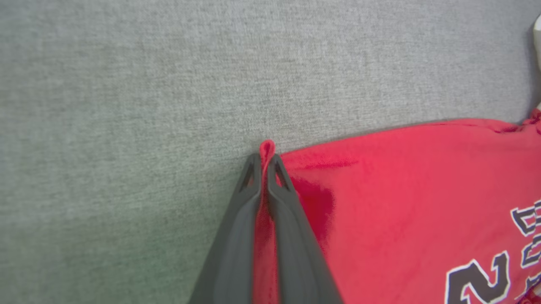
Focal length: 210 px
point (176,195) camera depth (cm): 9.3
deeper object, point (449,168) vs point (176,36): point (449,168)
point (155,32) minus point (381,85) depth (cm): -2.8
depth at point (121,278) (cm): 8.8
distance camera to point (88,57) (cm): 8.6
